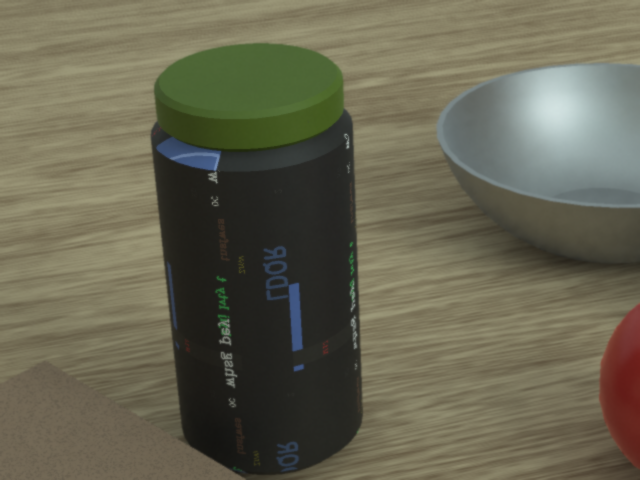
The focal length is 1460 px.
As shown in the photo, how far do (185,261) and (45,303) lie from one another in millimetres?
182

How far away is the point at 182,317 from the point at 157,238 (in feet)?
0.662

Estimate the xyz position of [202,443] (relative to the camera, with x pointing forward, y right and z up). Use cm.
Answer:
(56.0, -4.5, -7.8)

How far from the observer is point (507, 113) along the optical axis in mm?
762

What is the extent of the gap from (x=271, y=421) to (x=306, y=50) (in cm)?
13.8

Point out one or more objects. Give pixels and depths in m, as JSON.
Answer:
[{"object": "jar", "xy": [260, 254], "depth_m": 0.508}]

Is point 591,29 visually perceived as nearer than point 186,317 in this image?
No

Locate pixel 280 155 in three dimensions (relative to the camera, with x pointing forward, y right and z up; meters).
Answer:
(0.495, -0.013, 0.029)

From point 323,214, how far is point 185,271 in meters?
0.055

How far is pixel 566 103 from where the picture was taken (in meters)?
0.772

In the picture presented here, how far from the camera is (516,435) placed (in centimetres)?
57.7

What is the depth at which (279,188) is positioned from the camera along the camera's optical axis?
0.497 m

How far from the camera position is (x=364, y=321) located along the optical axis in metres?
0.657

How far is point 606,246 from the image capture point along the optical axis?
2.140 feet

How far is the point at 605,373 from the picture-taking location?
53.2cm

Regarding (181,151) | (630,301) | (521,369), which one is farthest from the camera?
(630,301)

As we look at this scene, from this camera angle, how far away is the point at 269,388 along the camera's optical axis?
21.06 inches

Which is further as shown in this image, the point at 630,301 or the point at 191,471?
the point at 630,301
